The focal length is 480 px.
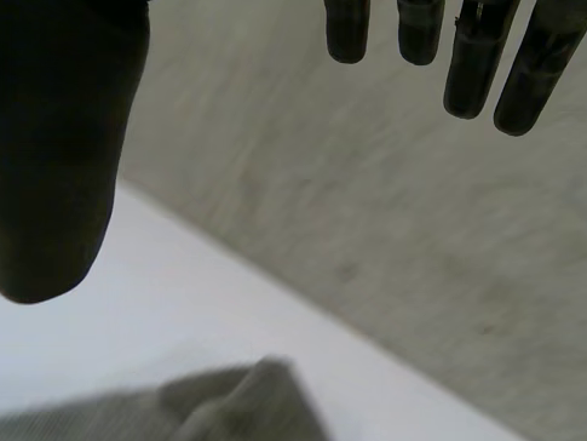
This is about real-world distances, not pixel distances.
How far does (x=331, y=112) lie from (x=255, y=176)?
0.143 m

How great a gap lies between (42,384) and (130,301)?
146mm

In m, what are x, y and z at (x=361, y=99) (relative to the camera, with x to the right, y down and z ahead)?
(0.089, -0.157, 0.624)

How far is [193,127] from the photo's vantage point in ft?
2.367

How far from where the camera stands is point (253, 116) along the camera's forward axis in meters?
0.683

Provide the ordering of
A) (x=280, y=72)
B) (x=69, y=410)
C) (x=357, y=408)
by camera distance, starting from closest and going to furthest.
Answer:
(x=69, y=410), (x=357, y=408), (x=280, y=72)

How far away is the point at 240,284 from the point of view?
2.186 feet

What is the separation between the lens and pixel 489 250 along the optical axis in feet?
1.943

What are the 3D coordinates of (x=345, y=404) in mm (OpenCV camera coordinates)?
(60, 211, 540)

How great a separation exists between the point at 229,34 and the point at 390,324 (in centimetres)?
46.2

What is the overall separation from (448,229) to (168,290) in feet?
1.183

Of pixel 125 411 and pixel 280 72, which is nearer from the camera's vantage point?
pixel 125 411

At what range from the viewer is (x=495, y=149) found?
22.52 inches

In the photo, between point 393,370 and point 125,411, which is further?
point 393,370

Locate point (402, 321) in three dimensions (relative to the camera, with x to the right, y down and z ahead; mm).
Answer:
(151, 140, 649)

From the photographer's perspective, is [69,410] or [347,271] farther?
[347,271]

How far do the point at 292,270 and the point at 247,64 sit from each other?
0.975 feet

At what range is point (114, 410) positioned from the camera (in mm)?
412

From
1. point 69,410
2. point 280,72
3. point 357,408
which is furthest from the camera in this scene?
point 280,72

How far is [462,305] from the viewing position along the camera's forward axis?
0.616 m

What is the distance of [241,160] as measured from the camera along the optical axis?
70.1 cm

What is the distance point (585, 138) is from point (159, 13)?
1.967ft

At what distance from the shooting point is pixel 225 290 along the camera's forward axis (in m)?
0.637
